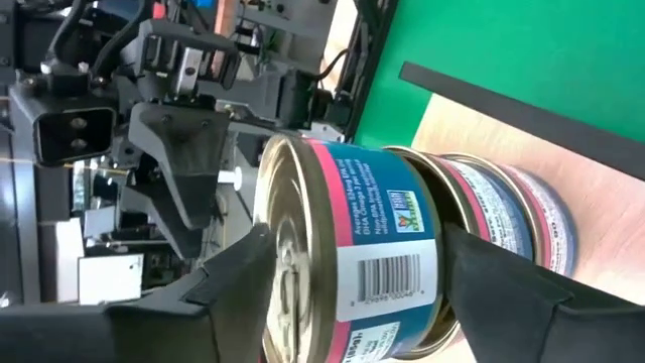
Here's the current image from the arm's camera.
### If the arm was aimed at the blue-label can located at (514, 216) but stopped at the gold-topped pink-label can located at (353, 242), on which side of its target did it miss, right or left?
left

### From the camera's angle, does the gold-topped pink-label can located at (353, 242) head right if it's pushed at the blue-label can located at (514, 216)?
yes

